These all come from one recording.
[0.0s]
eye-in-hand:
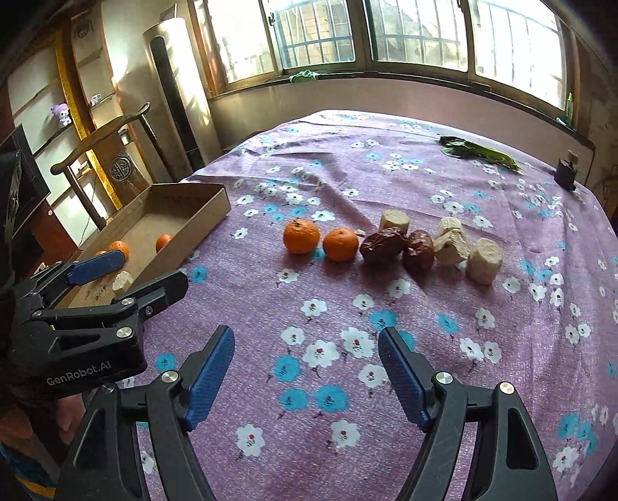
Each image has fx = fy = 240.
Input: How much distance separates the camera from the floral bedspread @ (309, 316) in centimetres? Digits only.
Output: 19.3
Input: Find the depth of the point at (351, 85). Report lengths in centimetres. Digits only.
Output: 103.5
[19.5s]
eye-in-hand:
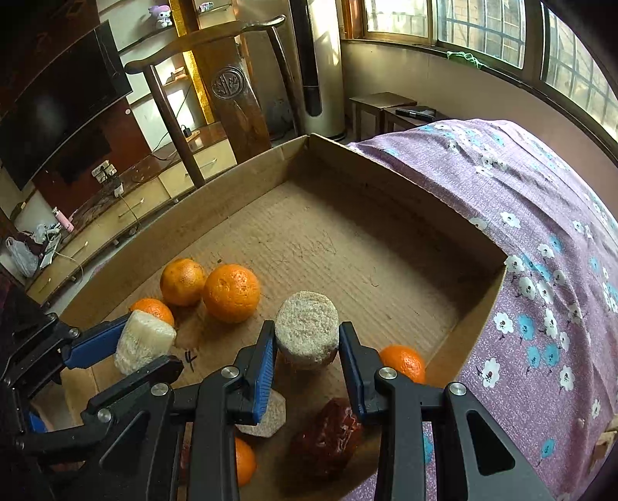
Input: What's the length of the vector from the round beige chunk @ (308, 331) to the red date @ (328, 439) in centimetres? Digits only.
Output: 5.4
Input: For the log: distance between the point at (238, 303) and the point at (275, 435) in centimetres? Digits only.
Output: 8.1
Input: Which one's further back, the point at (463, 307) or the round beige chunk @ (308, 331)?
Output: point at (463, 307)
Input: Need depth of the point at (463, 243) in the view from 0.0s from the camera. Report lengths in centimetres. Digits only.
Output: 18.5
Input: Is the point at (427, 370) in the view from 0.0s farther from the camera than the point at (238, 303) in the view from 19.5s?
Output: nope
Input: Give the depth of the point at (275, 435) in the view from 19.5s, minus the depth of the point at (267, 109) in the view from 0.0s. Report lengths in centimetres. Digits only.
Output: -134.8
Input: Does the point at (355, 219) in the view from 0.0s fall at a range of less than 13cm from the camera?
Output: nope
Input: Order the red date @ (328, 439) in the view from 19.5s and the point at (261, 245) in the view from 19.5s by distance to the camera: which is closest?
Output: red date @ (328, 439) in the view from 19.5s
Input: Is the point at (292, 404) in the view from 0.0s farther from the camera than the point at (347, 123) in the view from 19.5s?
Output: nope
